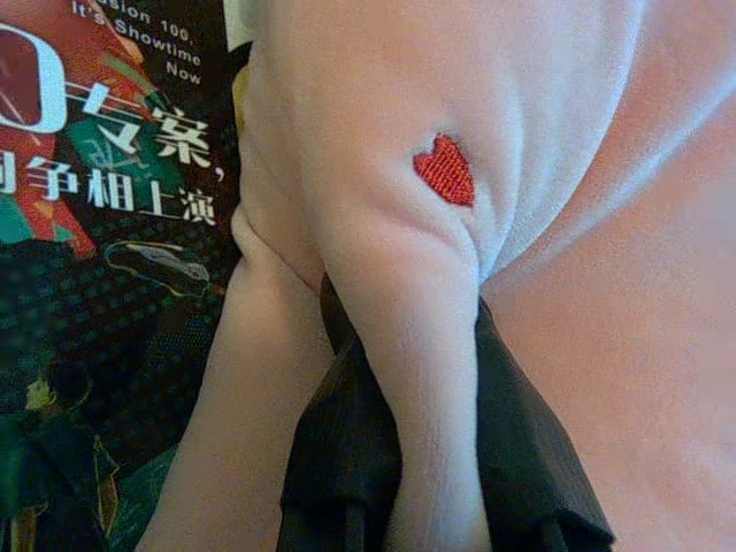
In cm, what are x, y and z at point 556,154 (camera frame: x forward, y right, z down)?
(7.8, 3.1, -2.0)

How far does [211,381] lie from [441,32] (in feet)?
0.25

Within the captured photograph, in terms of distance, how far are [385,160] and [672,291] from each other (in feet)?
0.25

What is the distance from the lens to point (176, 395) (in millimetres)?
94

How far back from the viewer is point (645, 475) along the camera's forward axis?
94 millimetres

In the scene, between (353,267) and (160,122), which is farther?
(160,122)

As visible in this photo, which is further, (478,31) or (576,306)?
(576,306)

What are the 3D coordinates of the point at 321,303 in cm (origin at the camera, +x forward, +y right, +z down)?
(8.7, -0.9, 0.5)

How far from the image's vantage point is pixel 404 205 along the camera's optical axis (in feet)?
0.20

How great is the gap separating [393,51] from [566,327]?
0.07 metres

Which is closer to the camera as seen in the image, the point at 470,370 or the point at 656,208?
the point at 470,370

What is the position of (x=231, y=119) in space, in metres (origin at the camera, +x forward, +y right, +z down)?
(0.118, -0.036, -0.040)

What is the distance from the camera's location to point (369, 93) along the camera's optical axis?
0.209 ft

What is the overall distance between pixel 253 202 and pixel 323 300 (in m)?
0.04

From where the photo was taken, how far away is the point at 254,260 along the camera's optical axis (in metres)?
0.10

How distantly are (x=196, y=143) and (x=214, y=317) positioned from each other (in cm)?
4.1

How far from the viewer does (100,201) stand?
0.09 metres

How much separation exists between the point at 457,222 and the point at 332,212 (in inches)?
0.69

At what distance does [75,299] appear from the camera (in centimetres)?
8.6

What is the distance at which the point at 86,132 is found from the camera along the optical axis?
3.51 inches

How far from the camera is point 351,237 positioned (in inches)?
2.42
